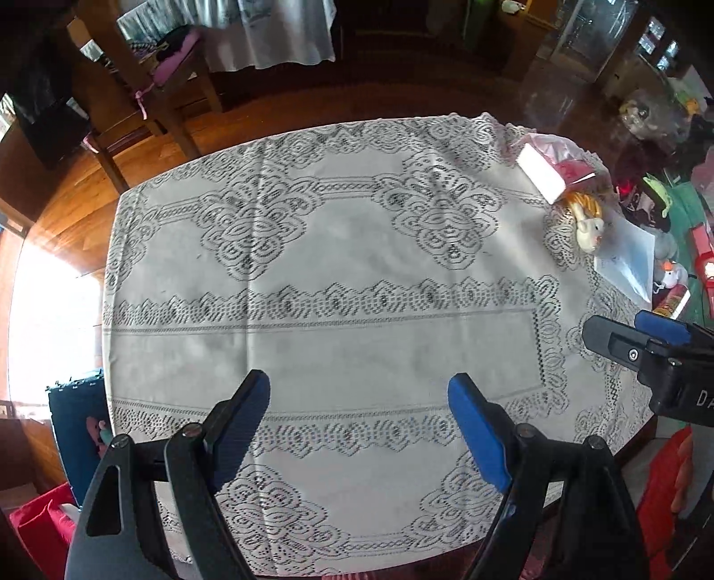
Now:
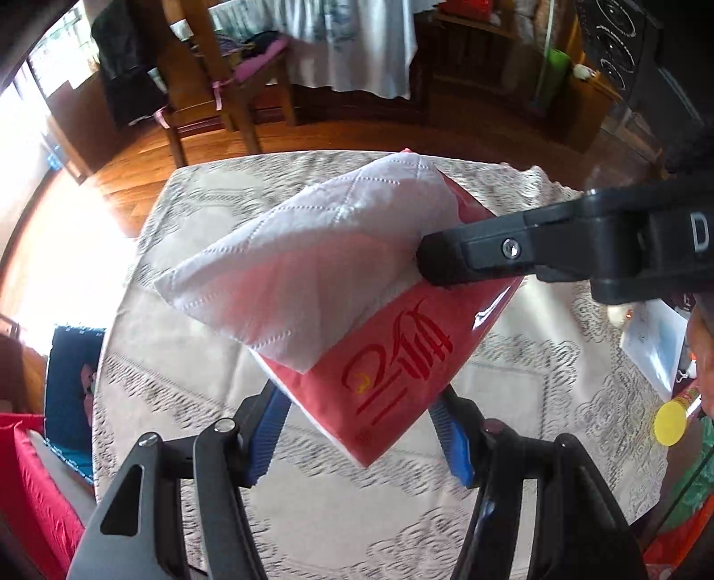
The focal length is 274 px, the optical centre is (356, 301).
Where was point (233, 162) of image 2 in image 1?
[179, 171]
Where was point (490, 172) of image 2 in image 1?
[441, 126]
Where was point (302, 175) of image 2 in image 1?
[255, 166]
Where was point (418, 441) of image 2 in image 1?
[435, 395]
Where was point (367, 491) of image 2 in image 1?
[404, 453]
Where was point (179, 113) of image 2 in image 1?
[105, 134]
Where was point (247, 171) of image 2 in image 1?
[197, 176]
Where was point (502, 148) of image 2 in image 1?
[437, 90]
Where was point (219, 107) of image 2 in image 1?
[145, 117]
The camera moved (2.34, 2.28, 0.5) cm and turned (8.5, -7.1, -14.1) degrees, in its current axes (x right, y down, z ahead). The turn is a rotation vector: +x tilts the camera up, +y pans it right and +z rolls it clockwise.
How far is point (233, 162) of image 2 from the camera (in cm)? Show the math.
In image 1: (179, 171)
Lens distortion: too large to triangulate
Depth: about 36.4 cm
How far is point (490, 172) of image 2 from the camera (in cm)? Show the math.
In image 1: (441, 126)
Lens distortion: too large to triangulate
Depth: about 34.2 cm
